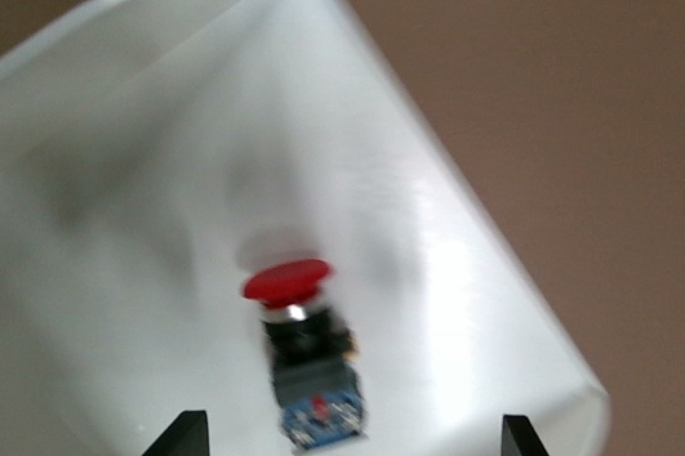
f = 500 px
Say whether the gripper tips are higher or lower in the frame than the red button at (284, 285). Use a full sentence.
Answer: The gripper tips are lower in the frame.
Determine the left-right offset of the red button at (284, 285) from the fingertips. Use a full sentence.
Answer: To line the gripper up with the red button at (284, 285), it needs to move 0.040 metres to the left.
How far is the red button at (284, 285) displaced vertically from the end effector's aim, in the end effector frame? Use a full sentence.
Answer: On the wrist cam picture, the red button at (284, 285) is away from where the fingers aim, vertically, by 0.032 metres up.
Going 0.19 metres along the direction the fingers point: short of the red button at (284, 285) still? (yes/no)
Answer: No.
